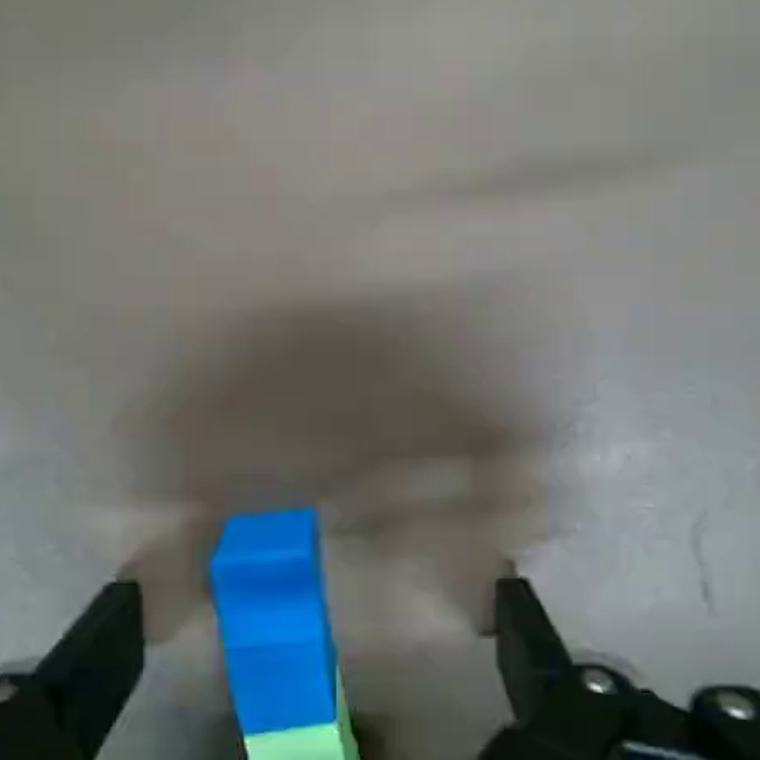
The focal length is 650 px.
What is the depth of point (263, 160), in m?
0.13
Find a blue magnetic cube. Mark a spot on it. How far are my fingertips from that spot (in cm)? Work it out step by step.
Where the fingertips would meet: at (324, 587), depth ≈ 15.6 cm
Blue magnetic cube: at (266, 559), depth ≈ 12.1 cm
Ahead = object depth - fingertip depth = 12.1 - 15.6 = -3.5 cm
Right of the fingertips ≈ -0.9 cm
Down from the fingertips ≈ -1.8 cm
Distance = sqrt(ahead^2 + right^2 + down^2) = sqrt((-3.5)^2 + (-0.9)^2 + (-1.8)^2) = 4.0 cm
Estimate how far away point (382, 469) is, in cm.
14.1
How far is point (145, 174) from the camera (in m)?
0.13
